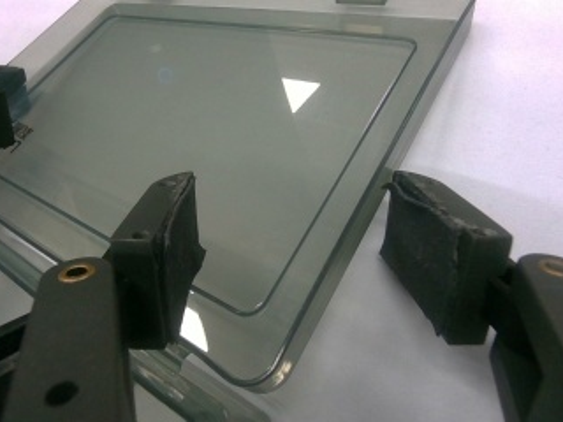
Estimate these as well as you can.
Does the gap between the lens and the lid at pixel (x=245, y=123) exceed 70 millimetres? Return a boolean. true
Does the gap between the lens and point (x=291, y=285) exceed 47 millimetres? Return a boolean. true
Does the gap between the lens and point (x=414, y=234) exceed 40 millimetres? Return a boolean. true
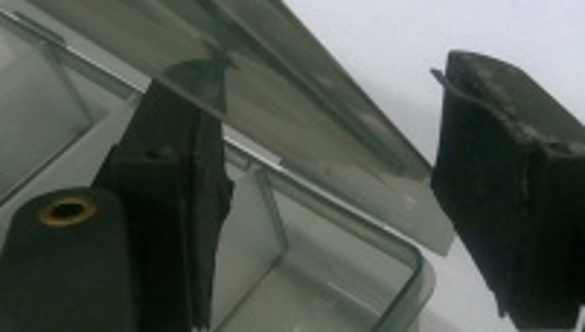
Does the gap between the lens and point (x=394, y=318) exceed 300 millimetres? Return a boolean. false
Does the gap between the lens and point (x=557, y=30) exceed 510 millimetres? Return a boolean. false
Does the gap between the lens and point (x=432, y=53) exceed 100 millimetres? Return a boolean. true
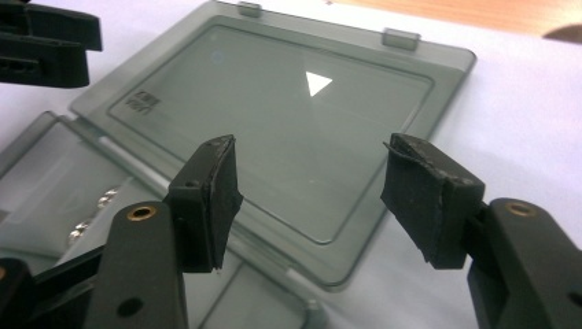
Does the gap between the lens and the lid at pixel (x=275, y=129) exceed 100 millimetres? Return a boolean. true
Does the gap between the lens and point (x=372, y=236) exceed 280 millimetres? Return a boolean. false
Does the gap between the lens and point (x=232, y=281) exceed 270 millimetres? Return a boolean. false
